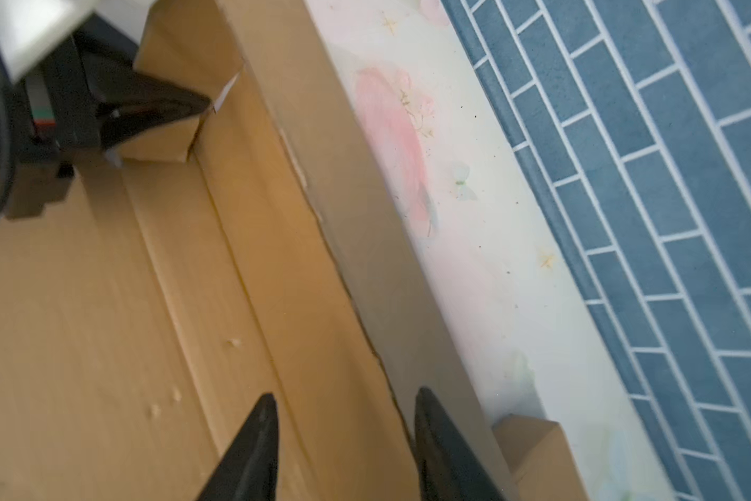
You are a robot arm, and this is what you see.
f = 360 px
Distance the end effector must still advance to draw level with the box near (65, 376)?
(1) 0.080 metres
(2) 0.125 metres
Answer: (1) 0.080 metres
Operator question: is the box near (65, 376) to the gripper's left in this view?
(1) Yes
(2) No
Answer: (1) Yes
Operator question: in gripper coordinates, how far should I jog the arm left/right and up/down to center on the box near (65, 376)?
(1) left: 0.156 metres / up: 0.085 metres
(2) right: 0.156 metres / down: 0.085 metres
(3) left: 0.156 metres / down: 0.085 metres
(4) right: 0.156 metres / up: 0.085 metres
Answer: (3) left: 0.156 metres / down: 0.085 metres
